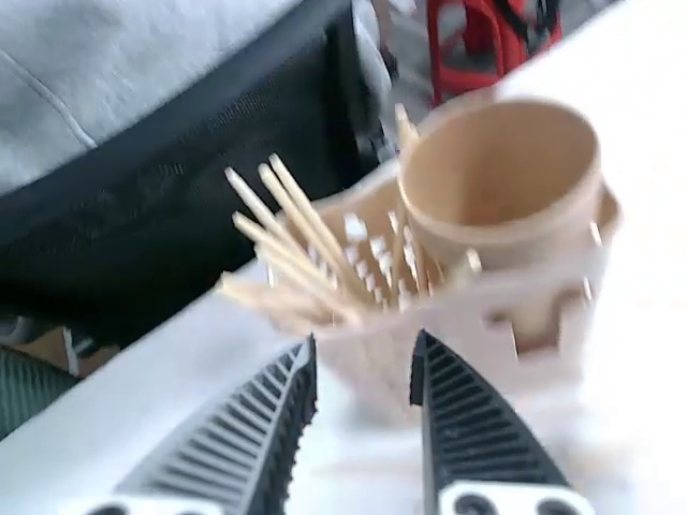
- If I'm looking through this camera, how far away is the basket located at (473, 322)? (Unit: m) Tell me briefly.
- 0.218 metres, roughly.
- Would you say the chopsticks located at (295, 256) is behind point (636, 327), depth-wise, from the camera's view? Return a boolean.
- false
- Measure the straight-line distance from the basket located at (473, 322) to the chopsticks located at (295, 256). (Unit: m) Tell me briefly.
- About 0.089 metres, straight-line.
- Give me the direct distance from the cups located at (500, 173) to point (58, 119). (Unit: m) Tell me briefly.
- About 0.326 metres, straight-line.
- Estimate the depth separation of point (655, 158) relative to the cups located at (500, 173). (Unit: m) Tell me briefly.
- 0.157 metres farther.
